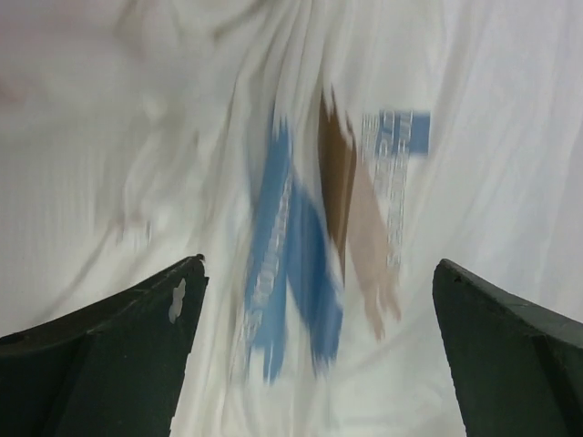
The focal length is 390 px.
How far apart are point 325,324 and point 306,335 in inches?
0.70

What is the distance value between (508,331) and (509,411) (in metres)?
0.02

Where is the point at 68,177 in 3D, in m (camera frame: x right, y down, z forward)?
(-0.113, -0.021, 0.205)

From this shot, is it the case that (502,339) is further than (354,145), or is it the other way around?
(354,145)

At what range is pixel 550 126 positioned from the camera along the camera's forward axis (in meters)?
0.37

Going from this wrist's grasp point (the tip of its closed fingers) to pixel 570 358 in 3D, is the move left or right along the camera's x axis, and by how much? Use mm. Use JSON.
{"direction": "right", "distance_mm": 39}

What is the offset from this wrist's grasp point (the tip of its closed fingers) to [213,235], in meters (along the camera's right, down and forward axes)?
(-0.057, -0.009, 0.100)

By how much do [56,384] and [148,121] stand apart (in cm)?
16.8

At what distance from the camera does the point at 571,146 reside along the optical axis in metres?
0.40

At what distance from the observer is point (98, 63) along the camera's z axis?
0.20m

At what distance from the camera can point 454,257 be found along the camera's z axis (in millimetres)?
363

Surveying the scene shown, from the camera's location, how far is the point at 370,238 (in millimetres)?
307

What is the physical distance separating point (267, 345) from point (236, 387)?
0.04m

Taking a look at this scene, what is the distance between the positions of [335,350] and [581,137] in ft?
1.14

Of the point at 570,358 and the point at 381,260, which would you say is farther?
the point at 381,260

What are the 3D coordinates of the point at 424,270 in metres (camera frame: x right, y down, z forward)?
(0.121, 0.047, 0.349)

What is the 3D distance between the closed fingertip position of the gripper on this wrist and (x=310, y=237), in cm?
13.0

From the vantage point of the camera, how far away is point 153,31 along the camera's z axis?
0.661 ft

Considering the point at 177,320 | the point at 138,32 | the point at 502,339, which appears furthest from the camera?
the point at 138,32

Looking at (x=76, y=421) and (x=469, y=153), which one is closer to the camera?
(x=76, y=421)

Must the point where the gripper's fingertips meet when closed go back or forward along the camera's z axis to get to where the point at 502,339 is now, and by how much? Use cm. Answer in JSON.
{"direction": "back", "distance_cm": 5.9}

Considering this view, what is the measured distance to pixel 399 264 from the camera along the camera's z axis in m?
0.33

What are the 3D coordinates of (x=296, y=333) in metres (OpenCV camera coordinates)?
(0.004, 0.089, 0.303)

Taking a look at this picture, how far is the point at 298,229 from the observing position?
273 millimetres

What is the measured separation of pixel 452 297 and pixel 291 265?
0.16 metres

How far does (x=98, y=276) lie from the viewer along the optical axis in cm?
22.6

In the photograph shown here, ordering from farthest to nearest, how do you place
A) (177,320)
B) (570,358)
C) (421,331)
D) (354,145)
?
(421,331) → (354,145) → (177,320) → (570,358)
